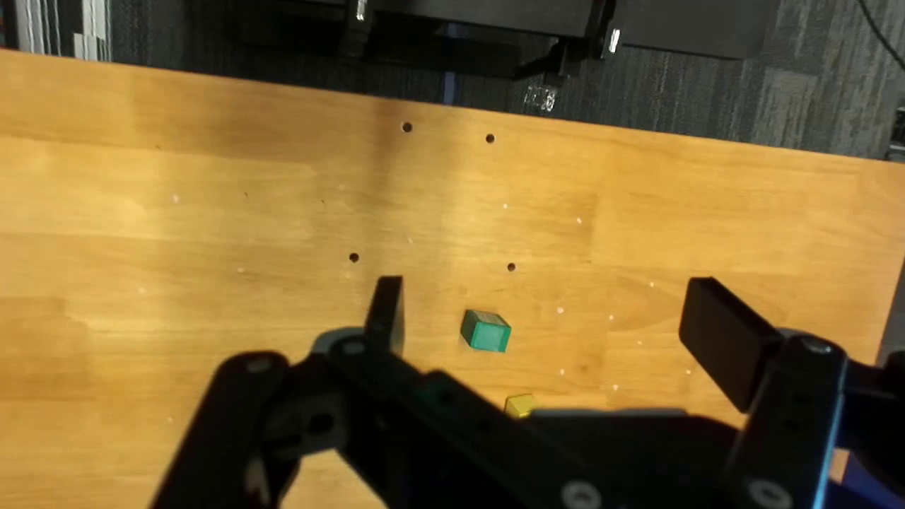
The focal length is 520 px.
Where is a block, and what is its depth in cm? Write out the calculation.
Pixel: (485, 327)
Edge pixels: (461, 327), (509, 335)
Size in the image = √((509 - 461)² + (335 - 327)²) = 49 px
Real size ≈ 5.0 cm
Depth = focal length × real size / size in the image = 520 × 5.0 / 49 = 53.1 cm
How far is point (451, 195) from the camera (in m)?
0.514
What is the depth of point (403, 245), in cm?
51.3
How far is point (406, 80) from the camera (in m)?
1.207
